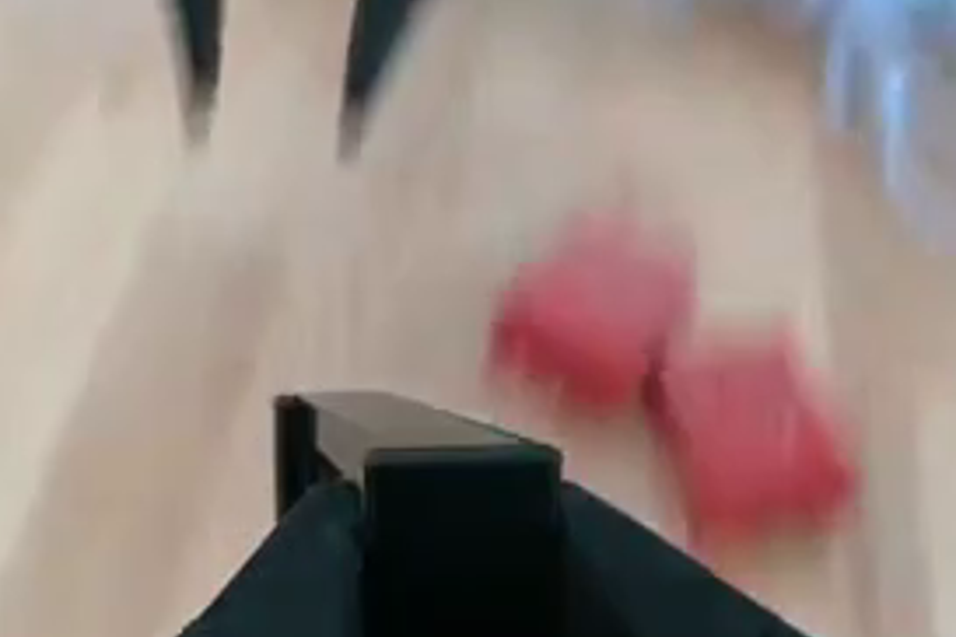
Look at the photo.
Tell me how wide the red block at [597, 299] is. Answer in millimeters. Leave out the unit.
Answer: 50
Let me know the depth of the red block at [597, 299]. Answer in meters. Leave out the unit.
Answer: 0.359
